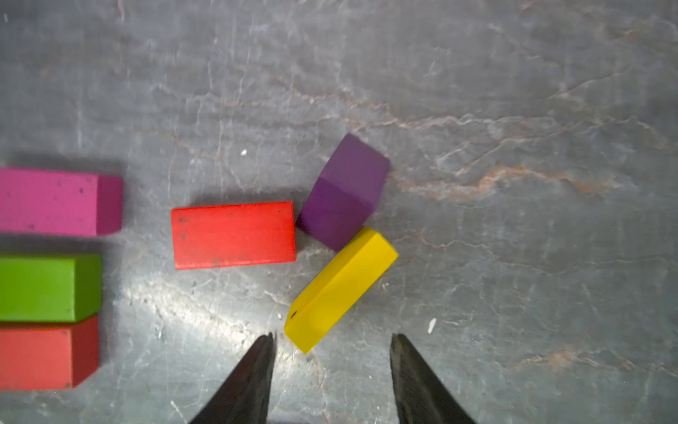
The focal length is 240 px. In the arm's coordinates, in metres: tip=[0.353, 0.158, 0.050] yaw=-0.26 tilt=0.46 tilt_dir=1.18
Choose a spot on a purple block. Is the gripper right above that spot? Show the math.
Purple block: at (342, 200)
Where the gripper would land: (331, 328)
Error right in the picture ≈ 0.005 m
Error up in the picture ≈ 0.055 m
Picture right, in the arm's axes = (cos(yaw), sin(yaw)) = (cos(-0.26), sin(-0.26)) = (0.966, -0.257)
Picture up, in the arm's axes = (-sin(yaw), cos(yaw)) = (0.257, 0.966)
Move = error right × picture right + error up × picture up = 0.005 × (0.966, -0.257) + 0.055 × (0.257, 0.966) = (0.019, 0.052) m
Goal = tip + move = (0.353, 0.158) + (0.019, 0.052) = (0.372, 0.210) m
Length of the move = √(0.019² + 0.052²) = 0.055 m
Lined up (within 0.02 m)? 0.055 ≥ 0.02, so no
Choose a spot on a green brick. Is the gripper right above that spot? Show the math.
Green brick: at (50, 286)
Where the gripper would land: (331, 328)
Error right in the picture ≈ -0.135 m
Error up in the picture ≈ 0.016 m
Picture right, in the arm's axes = (cos(yaw), sin(yaw)) = (cos(-0.26), sin(-0.26)) = (0.966, -0.257)
Picture up, in the arm's axes = (-sin(yaw), cos(yaw)) = (0.257, 0.966)
Move = error right × picture right + error up × picture up = -0.135 × (0.966, -0.257) + 0.016 × (0.257, 0.966) = (-0.126, 0.050) m
Goal = tip + move = (0.353, 0.158) + (-0.126, 0.050) = (0.227, 0.208) m
Length of the move = √((-0.126)² + 0.050²) = 0.136 m
Lined up (within 0.02 m)? 0.136 ≥ 0.02, so no
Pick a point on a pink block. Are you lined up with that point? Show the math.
Pink block: at (50, 202)
Where the gripper would land: (331, 328)
Error right in the picture ≈ -0.133 m
Error up in the picture ≈ 0.054 m
Picture right, in the arm's axes = (cos(yaw), sin(yaw)) = (cos(-0.26), sin(-0.26)) = (0.966, -0.257)
Picture up, in the arm's axes = (-sin(yaw), cos(yaw)) = (0.257, 0.966)
Move = error right × picture right + error up × picture up = -0.133 × (0.966, -0.257) + 0.054 × (0.257, 0.966) = (-0.115, 0.086) m
Goal = tip + move = (0.353, 0.158) + (-0.115, 0.086) = (0.238, 0.244) m
Length of the move = √((-0.115)² + 0.086²) = 0.144 m
Lined up (within 0.02 m)? 0.144 ≥ 0.02, so no
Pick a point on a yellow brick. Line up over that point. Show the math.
Yellow brick: at (368, 255)
Where the gripper would land: (331, 328)
Error right in the picture ≈ 0.017 m
Error up in the picture ≈ 0.032 m
Picture right, in the arm's axes = (cos(yaw), sin(yaw)) = (cos(-0.26), sin(-0.26)) = (0.966, -0.257)
Picture up, in the arm's axes = (-sin(yaw), cos(yaw)) = (0.257, 0.966)
Move = error right × picture right + error up × picture up = 0.017 × (0.966, -0.257) + 0.032 × (0.257, 0.966) = (0.025, 0.027) m
Goal = tip + move = (0.353, 0.158) + (0.025, 0.027) = (0.378, 0.185) m
Length of the move = √(0.025² + 0.027²) = 0.037 m
Lined up before moving (within 0.02 m)? 0.037 ≥ 0.02, so no
